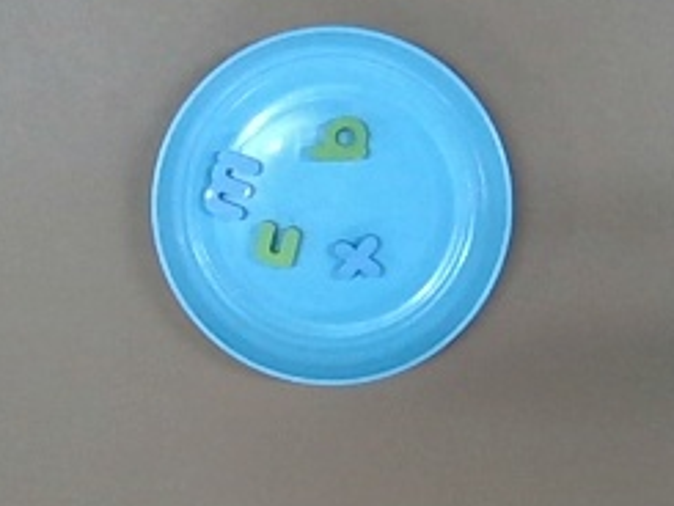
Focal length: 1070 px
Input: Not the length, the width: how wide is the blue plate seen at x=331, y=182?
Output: 19.9 centimeters
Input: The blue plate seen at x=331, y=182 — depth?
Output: 60.9 centimeters
